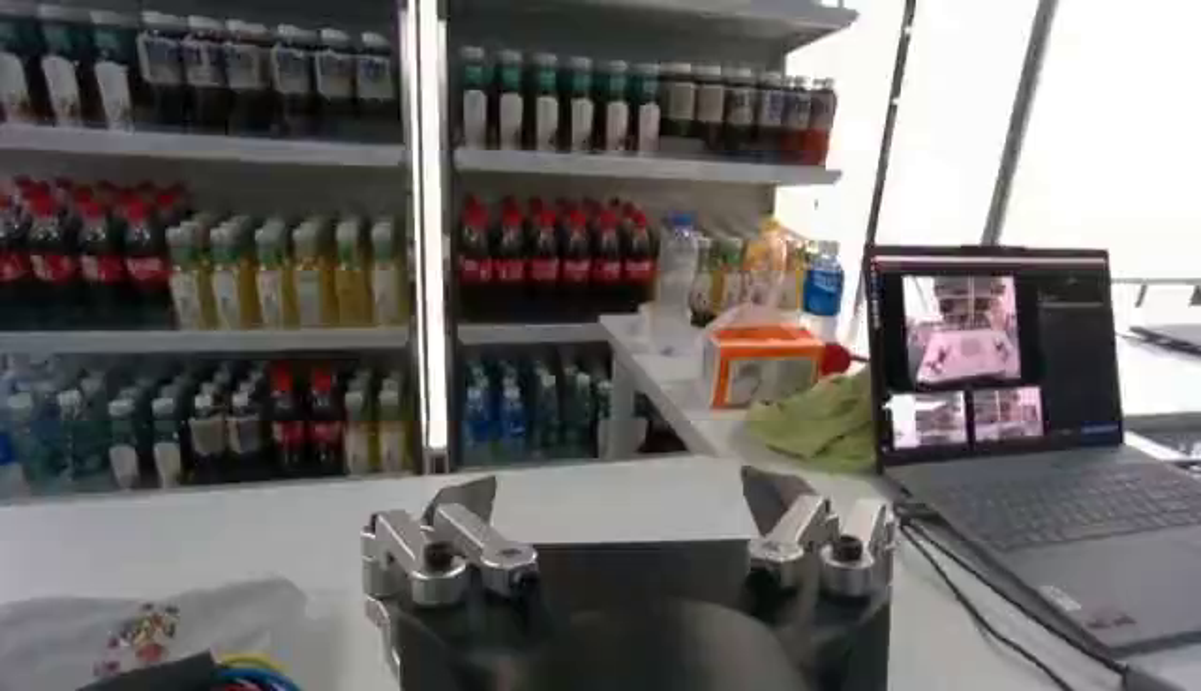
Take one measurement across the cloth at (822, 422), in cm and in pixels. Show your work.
Physical size ≈ 13.5 cm
Endpoints: (747, 428), (871, 419)
Apparent size = √((871 − 747)² + (428 − 419)²) = 124 px
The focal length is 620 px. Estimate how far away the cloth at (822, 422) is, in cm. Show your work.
Distance from the camera = focal length × physical size / apparent size = 620 × 13.5 / 124 = 67.5 cm
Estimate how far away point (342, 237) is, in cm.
122.4
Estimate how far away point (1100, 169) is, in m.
2.30
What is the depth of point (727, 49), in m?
1.62
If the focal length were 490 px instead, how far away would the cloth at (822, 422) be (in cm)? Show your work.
Distance from the camera = focal length × physical size / apparent size = 490 × 13.5 / 124 = 53.3 cm
